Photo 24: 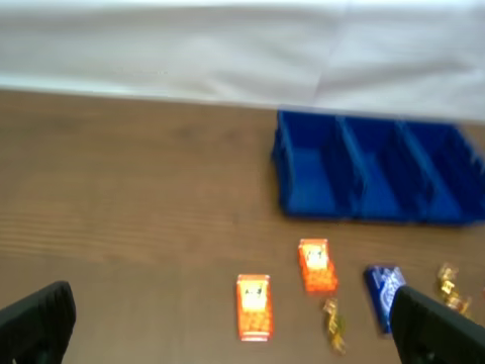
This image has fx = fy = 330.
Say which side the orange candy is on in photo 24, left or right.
Right.
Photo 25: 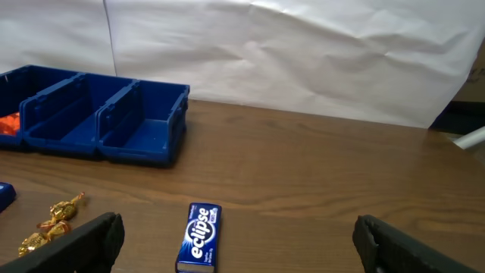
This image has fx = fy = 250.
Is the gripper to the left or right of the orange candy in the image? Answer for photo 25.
Right.
